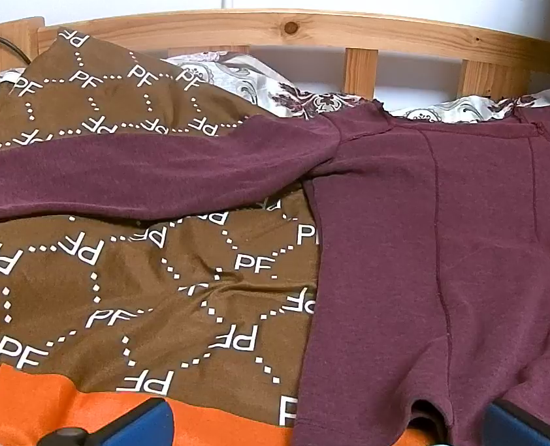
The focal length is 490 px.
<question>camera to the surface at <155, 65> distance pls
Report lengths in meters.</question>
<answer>about 0.554 m</answer>
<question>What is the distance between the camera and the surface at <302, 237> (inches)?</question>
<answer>about 17.5 in</answer>
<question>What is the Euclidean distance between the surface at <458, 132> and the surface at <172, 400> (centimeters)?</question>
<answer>about 44.9 cm</answer>
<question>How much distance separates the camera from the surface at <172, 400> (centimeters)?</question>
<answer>about 27.8 cm</answer>
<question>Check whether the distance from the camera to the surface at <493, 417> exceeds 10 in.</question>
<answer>nope</answer>
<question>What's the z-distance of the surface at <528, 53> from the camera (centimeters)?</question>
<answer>about 66.7 cm</answer>
